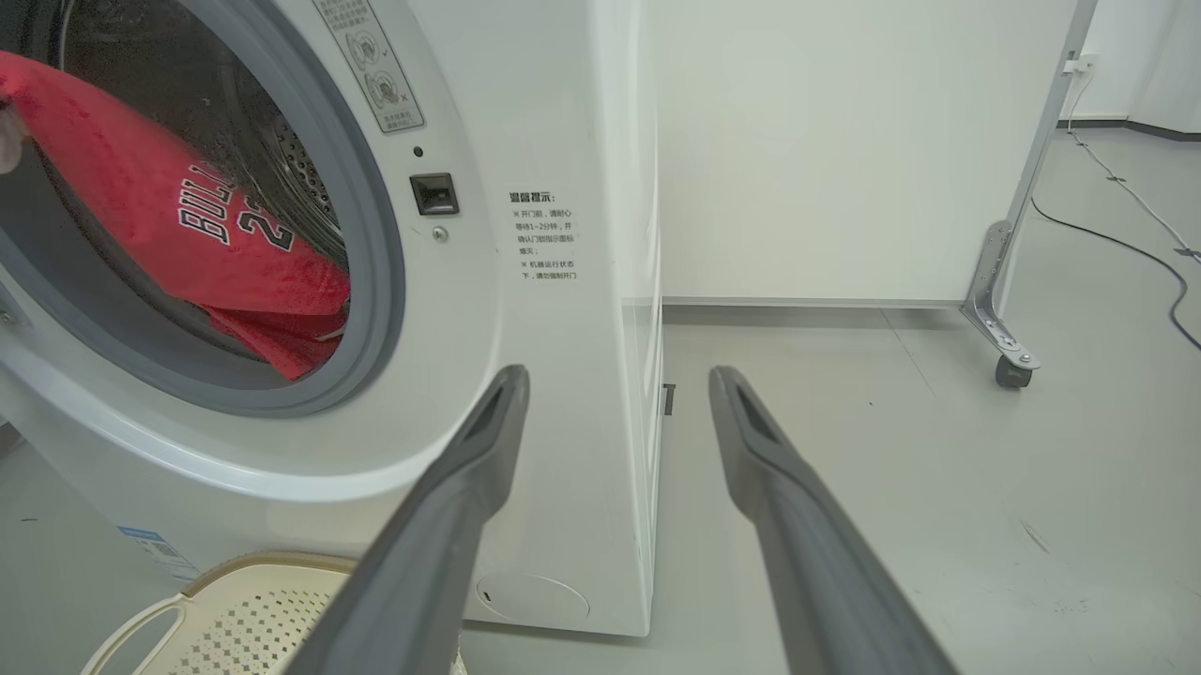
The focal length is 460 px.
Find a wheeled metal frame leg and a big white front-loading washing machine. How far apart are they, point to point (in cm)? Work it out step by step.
Wheeled metal frame leg: at (978, 307), depth ~ 75.7 cm
Big white front-loading washing machine: at (231, 460), depth ~ 37.1 cm
Offset in the image plane ~ 94.9 cm
Depth offset = 75.7 - 37.1 = 38.6 cm
Distance = sqrt(offset in the image plane**2 + depth offset**2) = sqrt(94.9**2 + 38.6**2) = 102.4 cm
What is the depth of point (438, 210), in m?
0.23
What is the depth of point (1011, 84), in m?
0.57
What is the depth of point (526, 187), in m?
0.20
